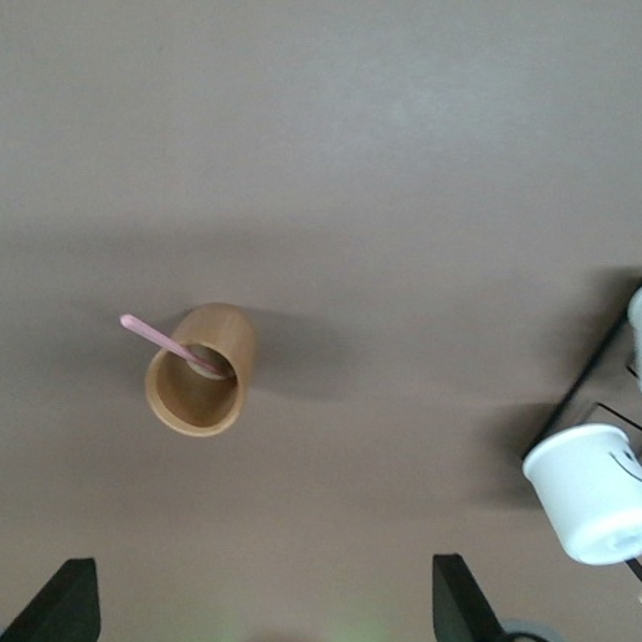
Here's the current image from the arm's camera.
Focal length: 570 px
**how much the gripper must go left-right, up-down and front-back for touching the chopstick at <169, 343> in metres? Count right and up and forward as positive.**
[-0.085, +0.039, +0.260]

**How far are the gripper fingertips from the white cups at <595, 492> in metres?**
0.383

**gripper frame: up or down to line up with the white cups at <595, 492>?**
down

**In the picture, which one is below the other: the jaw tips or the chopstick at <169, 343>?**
the jaw tips

